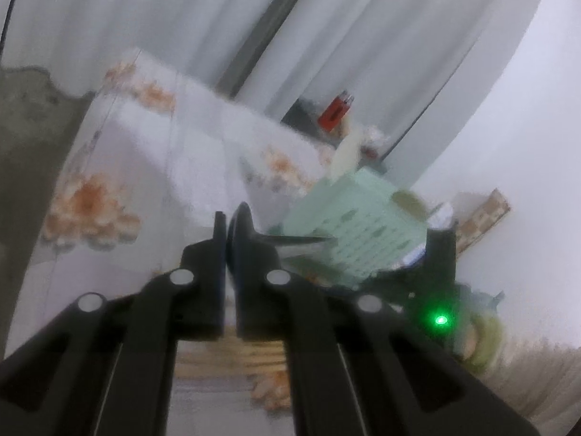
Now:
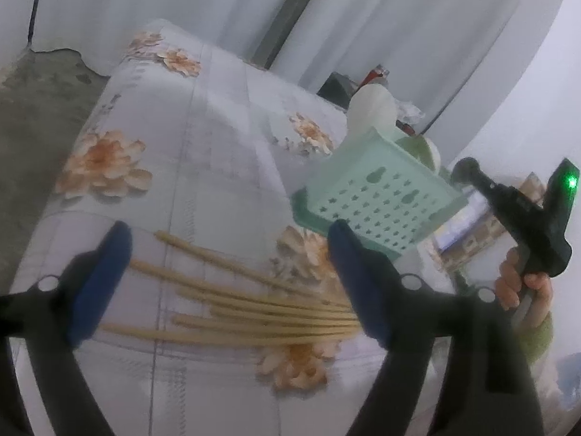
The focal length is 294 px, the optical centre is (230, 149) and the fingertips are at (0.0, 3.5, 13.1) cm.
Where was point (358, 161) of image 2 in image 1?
[333, 203]
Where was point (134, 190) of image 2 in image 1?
[124, 236]
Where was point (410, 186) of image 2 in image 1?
[380, 223]
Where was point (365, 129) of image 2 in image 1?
[340, 176]
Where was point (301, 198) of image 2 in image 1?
[276, 234]
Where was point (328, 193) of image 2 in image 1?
[303, 231]
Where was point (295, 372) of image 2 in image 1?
[284, 394]
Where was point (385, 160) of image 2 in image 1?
[358, 202]
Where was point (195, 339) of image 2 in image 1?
[197, 374]
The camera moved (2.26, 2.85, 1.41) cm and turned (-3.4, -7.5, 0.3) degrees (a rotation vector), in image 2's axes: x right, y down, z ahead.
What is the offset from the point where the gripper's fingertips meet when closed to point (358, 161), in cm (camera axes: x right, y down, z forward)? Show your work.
In image 1: (333, 203)
Lens distortion: too large to triangulate
Depth by eye ≈ 26.8 cm
Right of the camera ≈ 12.5 cm
Down from the camera ≈ 1.2 cm
Offset = (right, down, depth) − fingertips = (12.5, 1.2, 26.8) − (0.0, 3.5, 13.1) = (12.5, -2.3, 13.7) cm
Between the fingers? no
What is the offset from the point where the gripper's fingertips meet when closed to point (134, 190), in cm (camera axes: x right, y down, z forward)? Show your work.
In image 1: (124, 236)
Lens distortion: too large to triangulate
Depth by eye ≈ 25.2 cm
Right of the camera ≈ -8.7 cm
Down from the camera ≈ 3.7 cm
Offset = (right, down, depth) − fingertips = (-8.7, 3.7, 25.2) − (0.0, 3.5, 13.1) = (-8.7, 0.2, 12.1) cm
Between the fingers? no
